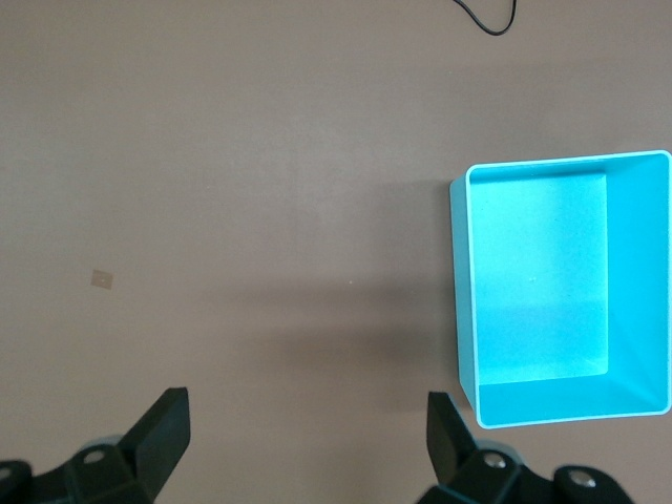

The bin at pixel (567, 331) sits 23 inches from the camera.
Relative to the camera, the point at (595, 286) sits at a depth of 23 inches.
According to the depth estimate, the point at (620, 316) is 22 inches from the camera.
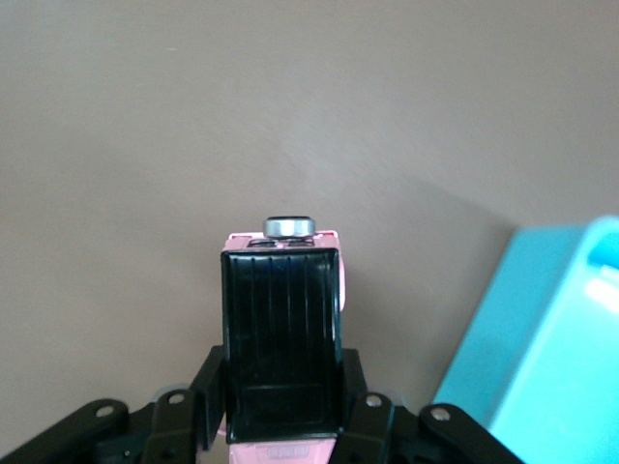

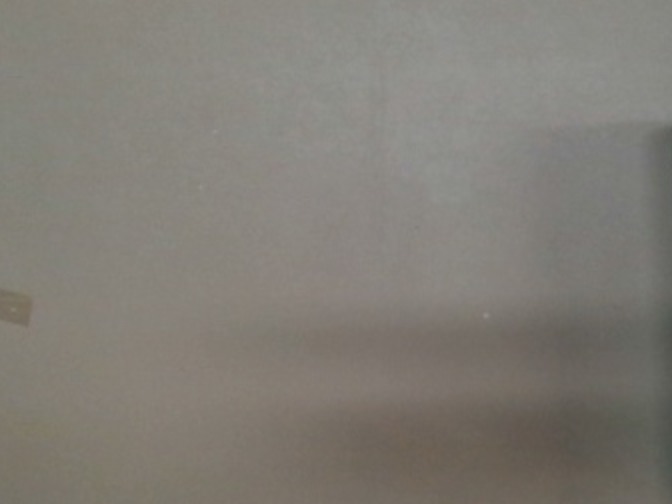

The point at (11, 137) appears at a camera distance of 24 inches.
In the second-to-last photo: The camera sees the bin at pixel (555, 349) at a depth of 13 inches.
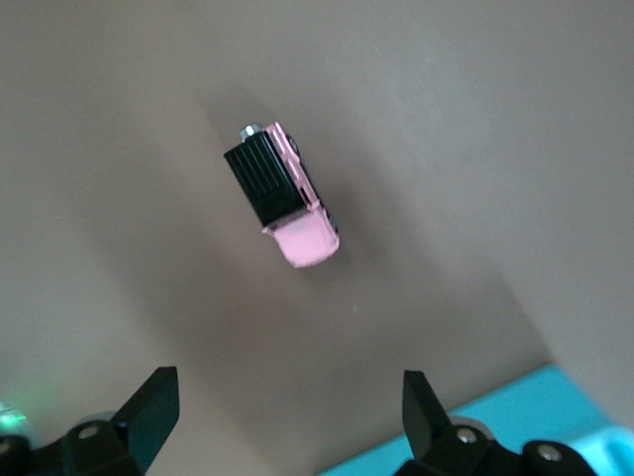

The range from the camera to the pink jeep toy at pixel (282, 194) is 12 inches.
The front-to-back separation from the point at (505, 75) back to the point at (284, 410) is 4 inches.
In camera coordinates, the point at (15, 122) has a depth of 15 inches.
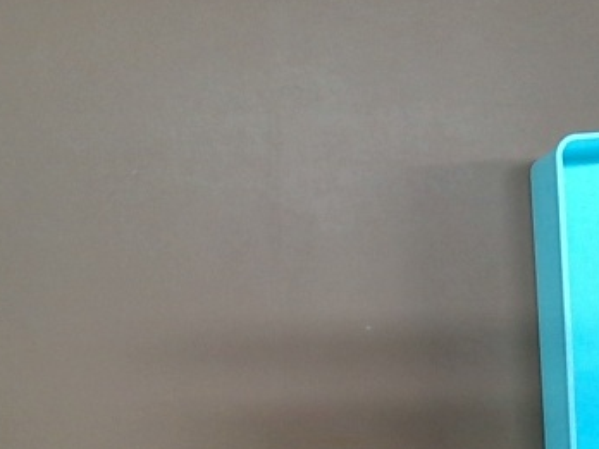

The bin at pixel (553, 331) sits 20 inches from the camera.
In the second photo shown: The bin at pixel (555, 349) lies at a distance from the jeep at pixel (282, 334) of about 12 inches.
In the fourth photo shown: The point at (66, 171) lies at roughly 15 inches from the camera.
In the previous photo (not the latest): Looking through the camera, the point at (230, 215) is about 15 inches away.
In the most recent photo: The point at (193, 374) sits 23 inches from the camera.
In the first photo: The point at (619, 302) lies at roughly 22 inches from the camera.
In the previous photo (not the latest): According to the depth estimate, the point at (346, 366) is 16 inches from the camera.
